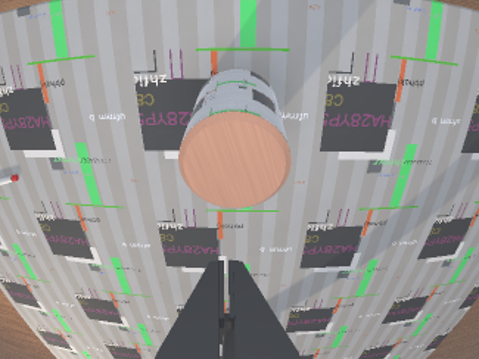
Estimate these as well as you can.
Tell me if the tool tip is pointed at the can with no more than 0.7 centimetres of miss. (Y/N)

N

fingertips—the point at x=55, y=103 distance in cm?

27.0

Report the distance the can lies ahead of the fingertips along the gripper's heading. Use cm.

8.2

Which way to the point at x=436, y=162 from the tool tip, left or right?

right

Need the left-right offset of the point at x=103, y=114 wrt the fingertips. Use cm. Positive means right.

-12.3

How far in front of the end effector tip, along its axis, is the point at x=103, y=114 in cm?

19.9

